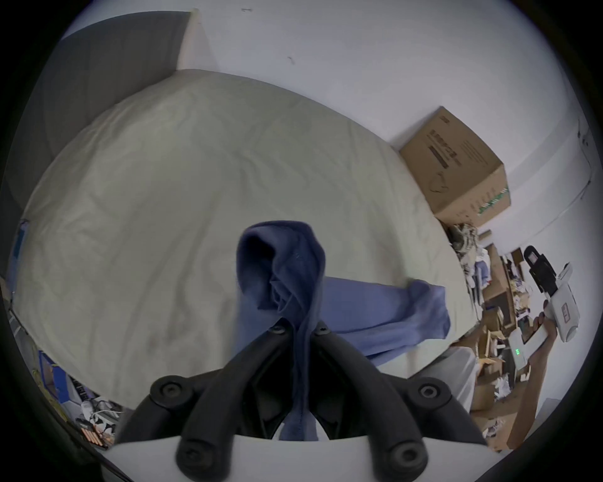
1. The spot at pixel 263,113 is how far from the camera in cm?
45.9 cm
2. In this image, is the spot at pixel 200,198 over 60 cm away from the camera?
nope
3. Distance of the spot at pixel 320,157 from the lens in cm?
45.4 cm
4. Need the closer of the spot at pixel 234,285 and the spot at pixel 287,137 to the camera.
the spot at pixel 234,285
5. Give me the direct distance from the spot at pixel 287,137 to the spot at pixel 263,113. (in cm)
14.5 cm
